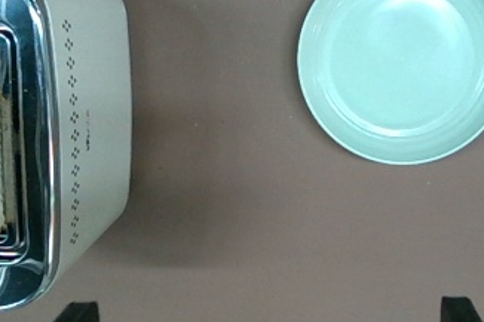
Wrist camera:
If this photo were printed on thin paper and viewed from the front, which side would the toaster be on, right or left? Left
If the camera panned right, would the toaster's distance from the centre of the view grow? Yes
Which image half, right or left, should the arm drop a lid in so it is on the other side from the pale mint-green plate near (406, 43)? Left
